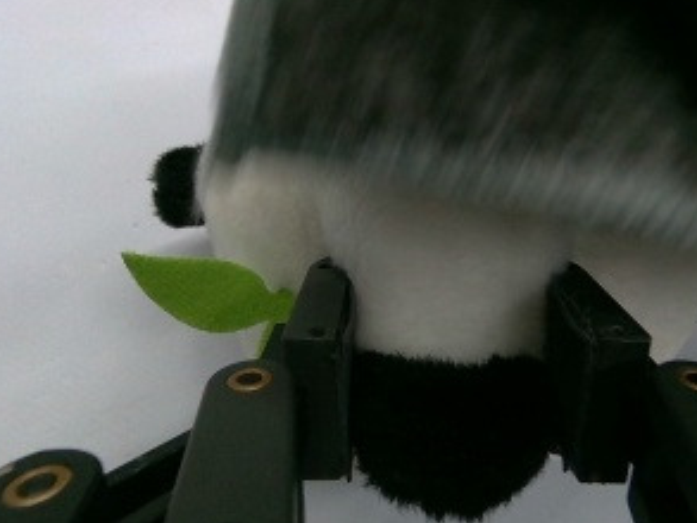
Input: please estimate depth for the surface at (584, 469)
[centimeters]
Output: 7 centimetres
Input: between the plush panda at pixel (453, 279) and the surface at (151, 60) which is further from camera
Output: The surface at (151, 60)
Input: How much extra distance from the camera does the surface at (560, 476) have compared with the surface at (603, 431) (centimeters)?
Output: 9 centimetres
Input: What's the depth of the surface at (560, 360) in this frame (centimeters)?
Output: 8 centimetres
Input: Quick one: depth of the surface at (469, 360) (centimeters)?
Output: 9 centimetres
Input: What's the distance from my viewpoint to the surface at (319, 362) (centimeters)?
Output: 7 centimetres
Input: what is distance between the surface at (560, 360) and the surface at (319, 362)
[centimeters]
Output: 4 centimetres
